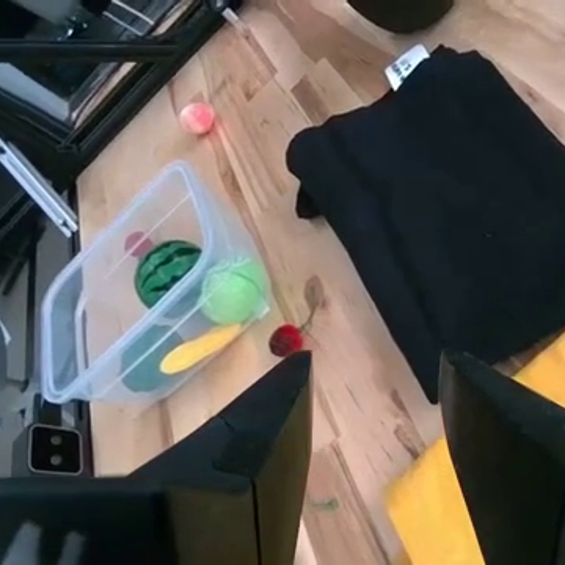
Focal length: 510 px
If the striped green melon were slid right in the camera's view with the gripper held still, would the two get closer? yes
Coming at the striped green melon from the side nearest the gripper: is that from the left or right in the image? right
